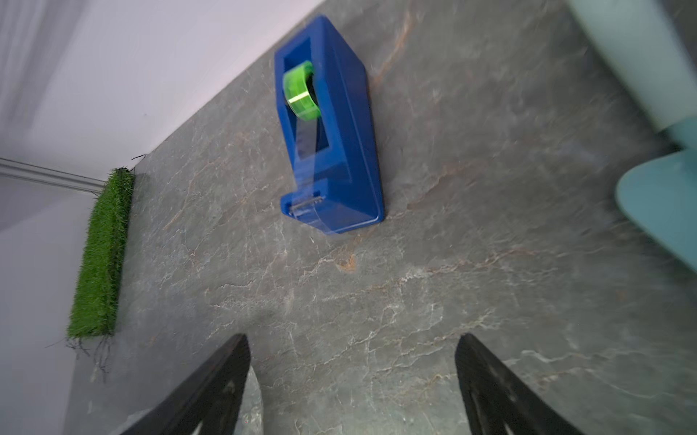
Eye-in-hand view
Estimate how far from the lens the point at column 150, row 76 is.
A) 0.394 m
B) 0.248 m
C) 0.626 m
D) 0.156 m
A)

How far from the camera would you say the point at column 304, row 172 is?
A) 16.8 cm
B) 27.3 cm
A)

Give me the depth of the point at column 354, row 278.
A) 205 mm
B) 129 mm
A)

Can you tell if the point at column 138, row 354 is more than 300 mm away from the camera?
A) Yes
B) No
A)

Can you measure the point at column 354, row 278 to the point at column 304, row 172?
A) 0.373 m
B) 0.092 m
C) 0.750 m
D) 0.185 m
B)

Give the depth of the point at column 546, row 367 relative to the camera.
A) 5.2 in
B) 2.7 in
A)

